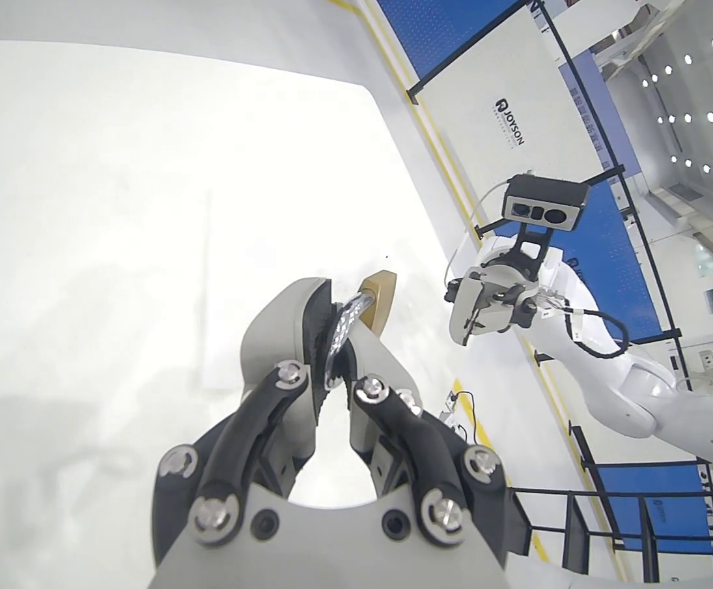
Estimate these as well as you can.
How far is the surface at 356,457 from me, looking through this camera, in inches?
14.0 inches.
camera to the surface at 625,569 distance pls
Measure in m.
3.635 meters.
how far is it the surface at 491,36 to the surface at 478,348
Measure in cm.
238.5 centimeters.
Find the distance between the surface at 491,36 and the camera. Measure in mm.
2411 millimeters.
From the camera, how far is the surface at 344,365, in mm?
118 millimeters.
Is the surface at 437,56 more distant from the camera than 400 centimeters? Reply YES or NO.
NO.
